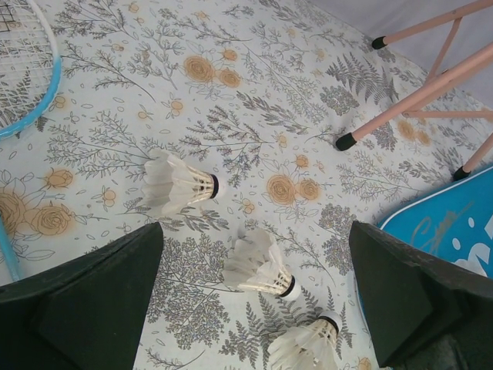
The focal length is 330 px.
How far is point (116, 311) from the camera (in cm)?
10.2
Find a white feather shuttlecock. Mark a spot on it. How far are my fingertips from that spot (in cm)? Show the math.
Where the fingertips would meet: pixel (256, 230), depth ~ 14.9 cm
White feather shuttlecock: pixel (301, 350), depth ~ 29.3 cm
Forward = object depth - fingertip depth = 29.3 - 14.9 = 14.4 cm
Right of the fingertips ~ 3.8 cm
Down from the fingertips ~ 12.5 cm
Total distance = sqrt(forward**2 + right**2 + down**2) = sqrt(14.4**2 + 3.8**2 + 12.5**2) = 19.4 cm
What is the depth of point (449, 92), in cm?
67.3
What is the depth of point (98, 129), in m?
0.332
